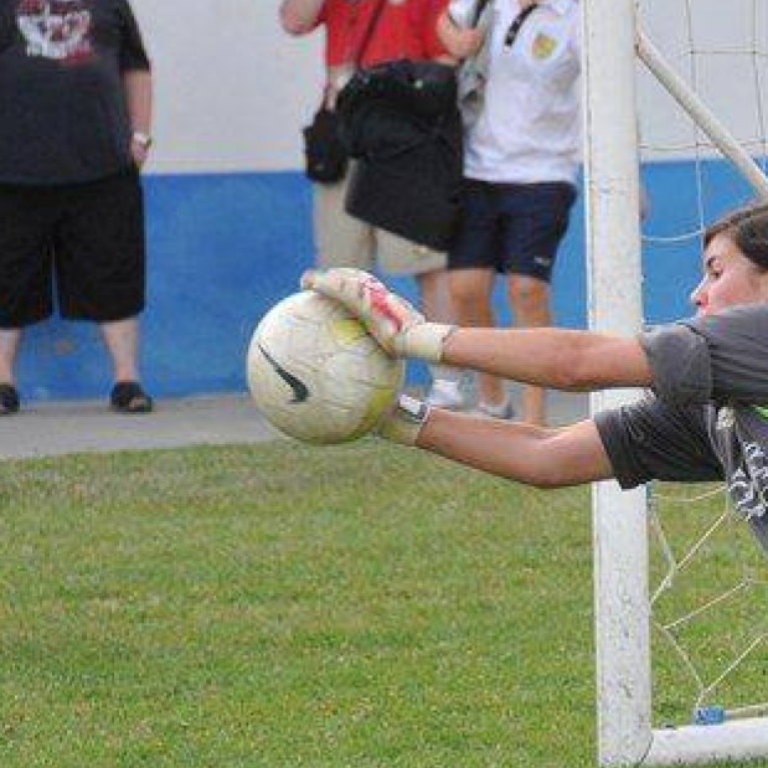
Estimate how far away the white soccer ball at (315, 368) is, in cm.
925.8
